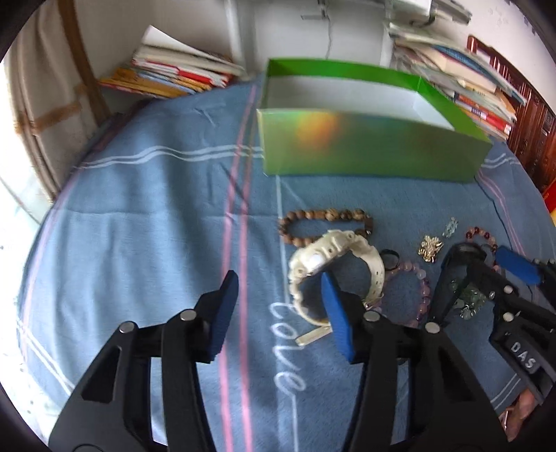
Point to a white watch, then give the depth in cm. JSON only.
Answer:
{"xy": [344, 248], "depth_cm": 12.4}

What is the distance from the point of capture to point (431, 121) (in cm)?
25.9

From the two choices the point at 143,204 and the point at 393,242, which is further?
the point at 143,204

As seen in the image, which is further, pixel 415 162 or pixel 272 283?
pixel 415 162

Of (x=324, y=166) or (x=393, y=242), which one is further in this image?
(x=324, y=166)

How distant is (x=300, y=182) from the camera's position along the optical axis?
0.668ft

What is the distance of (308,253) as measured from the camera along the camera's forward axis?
0.121 metres

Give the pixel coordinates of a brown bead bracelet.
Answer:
(322, 215)

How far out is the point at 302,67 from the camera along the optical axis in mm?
269

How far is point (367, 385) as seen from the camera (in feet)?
0.141

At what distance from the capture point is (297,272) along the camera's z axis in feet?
0.402

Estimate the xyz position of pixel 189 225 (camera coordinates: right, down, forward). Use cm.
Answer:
(-7.8, 0.4, 17.9)

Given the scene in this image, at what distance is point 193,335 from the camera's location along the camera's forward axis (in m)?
0.068

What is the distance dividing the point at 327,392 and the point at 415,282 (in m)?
0.107

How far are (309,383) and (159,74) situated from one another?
1.673 ft

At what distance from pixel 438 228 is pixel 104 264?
33.4 centimetres

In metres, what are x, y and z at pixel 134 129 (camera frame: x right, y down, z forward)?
(-0.267, -0.169, 0.305)

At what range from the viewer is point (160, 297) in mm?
143

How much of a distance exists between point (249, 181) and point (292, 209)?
0.054m

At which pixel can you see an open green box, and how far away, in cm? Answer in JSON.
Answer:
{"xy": [371, 153], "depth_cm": 17.8}
